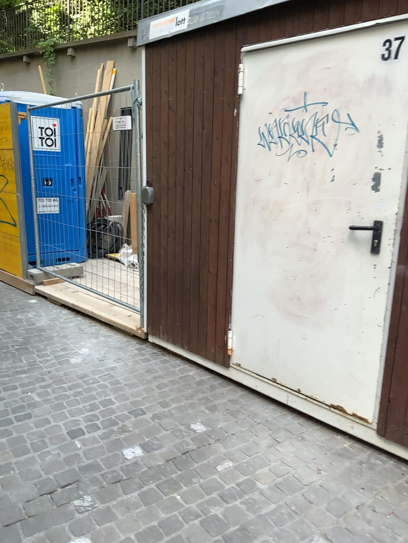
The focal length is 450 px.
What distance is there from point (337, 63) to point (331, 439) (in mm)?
2002

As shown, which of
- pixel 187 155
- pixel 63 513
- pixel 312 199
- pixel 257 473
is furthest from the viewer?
pixel 187 155

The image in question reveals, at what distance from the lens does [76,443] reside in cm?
245

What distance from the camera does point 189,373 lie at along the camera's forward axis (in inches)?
131

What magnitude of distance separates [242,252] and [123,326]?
1660 mm

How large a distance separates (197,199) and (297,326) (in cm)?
110

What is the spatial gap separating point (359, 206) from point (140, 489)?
5.72 ft

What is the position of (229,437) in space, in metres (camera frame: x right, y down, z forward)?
(0.14, 0.94, 2.55)

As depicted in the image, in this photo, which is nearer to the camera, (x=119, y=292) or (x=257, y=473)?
(x=257, y=473)

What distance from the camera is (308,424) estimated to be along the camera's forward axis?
2678 mm

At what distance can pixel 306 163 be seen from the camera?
2.47 metres

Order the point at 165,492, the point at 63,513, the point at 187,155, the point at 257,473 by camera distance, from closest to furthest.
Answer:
the point at 63,513 → the point at 165,492 → the point at 257,473 → the point at 187,155

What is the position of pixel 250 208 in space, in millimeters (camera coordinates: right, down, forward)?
(283, -384, 2795)

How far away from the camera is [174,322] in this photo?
3504 mm

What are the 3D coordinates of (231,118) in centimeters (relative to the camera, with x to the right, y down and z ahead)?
(17, -94, 281)

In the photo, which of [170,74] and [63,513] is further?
[170,74]

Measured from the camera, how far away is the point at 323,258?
8.13ft

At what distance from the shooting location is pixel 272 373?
286 centimetres

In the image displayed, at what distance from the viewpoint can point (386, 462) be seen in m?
2.36

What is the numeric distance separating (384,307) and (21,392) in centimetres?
229

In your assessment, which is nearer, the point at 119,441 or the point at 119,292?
the point at 119,441

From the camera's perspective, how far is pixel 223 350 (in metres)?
3.13

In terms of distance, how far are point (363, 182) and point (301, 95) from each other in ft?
1.96
